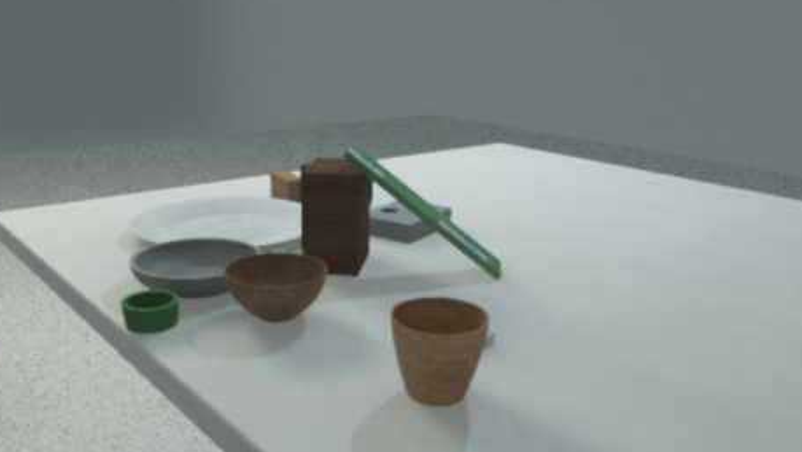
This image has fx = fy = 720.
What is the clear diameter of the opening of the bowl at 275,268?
3.5 in
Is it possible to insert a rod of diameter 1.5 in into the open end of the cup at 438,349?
yes
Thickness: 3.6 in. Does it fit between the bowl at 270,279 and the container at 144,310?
no
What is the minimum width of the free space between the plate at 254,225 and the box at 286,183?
0.8 in
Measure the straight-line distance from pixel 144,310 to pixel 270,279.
5.0 in
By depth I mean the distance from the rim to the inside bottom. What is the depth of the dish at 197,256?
1.0 in
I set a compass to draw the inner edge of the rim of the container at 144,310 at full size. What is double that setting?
1.6 in
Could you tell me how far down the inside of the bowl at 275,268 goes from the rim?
1.7 in
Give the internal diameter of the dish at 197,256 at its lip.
4.7 in
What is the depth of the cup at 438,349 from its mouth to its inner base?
2.2 in
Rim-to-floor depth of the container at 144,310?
0.8 in
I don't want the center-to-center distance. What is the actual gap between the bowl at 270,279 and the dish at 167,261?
0.4 in
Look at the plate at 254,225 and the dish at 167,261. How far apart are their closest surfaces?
0.3 in
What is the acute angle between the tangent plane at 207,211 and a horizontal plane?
10°
